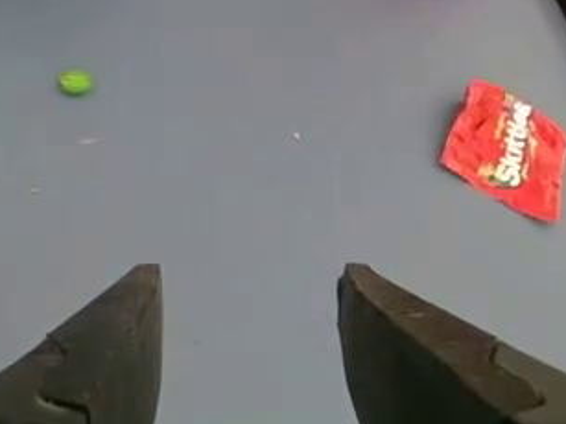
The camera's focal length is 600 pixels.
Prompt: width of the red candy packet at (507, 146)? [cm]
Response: My estimate is 7.4cm.

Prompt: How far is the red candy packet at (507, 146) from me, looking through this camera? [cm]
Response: Estimated at 35.0cm.

